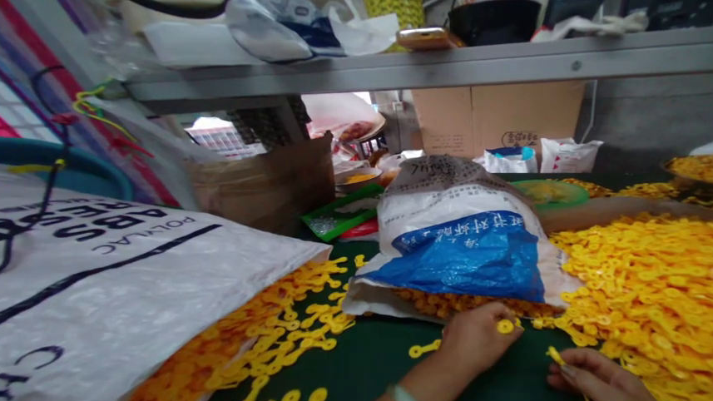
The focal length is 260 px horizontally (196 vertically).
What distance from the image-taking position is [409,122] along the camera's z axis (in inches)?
91.26

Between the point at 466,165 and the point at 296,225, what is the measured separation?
0.523 m

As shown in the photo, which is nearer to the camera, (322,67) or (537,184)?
(322,67)

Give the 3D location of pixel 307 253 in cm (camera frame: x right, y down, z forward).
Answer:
(-8.2, 13.4, 56.6)

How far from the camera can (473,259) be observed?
0.334m

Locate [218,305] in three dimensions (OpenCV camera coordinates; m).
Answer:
(-0.147, 0.163, 0.385)

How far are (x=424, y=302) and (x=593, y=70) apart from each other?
50.0cm

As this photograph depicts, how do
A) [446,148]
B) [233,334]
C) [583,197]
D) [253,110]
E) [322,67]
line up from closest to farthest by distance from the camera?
[322,67] < [233,334] < [583,197] < [253,110] < [446,148]

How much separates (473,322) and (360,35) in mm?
485

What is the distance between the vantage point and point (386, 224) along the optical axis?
1.828 feet

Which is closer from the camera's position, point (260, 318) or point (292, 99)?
point (260, 318)

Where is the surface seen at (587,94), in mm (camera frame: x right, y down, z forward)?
(1621, -1047, 1475)

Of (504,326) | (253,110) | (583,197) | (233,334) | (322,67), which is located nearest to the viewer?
(504,326)

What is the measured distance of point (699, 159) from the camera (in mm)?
535

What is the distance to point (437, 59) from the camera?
29.4cm

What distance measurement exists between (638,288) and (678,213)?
346 mm

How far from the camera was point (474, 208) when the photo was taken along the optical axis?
16.52 inches

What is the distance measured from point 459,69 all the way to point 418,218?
1.055 ft

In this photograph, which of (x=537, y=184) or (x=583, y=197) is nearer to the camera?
(x=583, y=197)

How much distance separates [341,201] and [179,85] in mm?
469

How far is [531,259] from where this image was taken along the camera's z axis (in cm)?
34.8

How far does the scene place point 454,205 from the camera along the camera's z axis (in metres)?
0.441

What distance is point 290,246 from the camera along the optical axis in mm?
566
